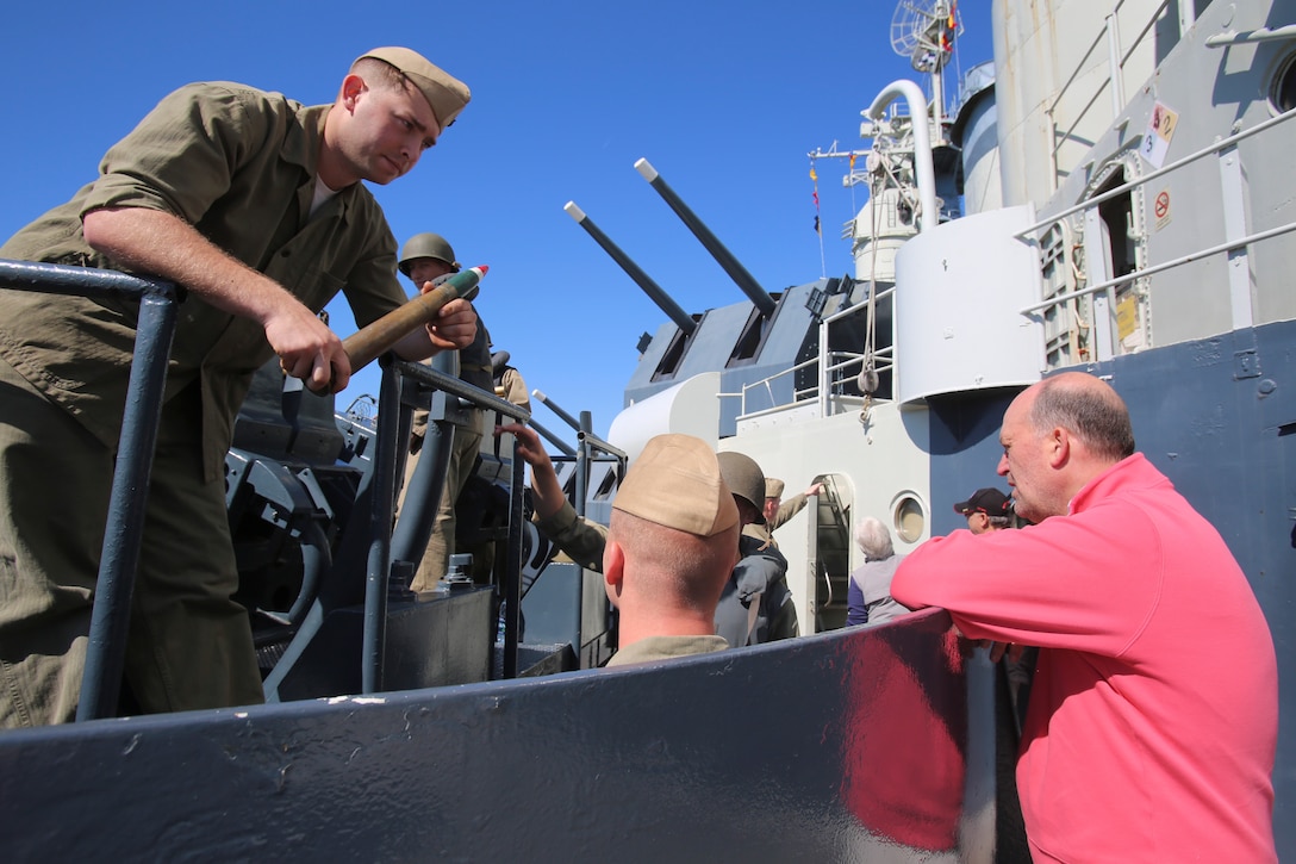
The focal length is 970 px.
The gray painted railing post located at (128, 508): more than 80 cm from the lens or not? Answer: yes
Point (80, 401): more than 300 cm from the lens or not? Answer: no
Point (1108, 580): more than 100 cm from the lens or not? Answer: yes
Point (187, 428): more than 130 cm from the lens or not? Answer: yes
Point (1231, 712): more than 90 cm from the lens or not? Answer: yes
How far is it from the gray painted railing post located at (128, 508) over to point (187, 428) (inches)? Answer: The distance is about 22.9 in.
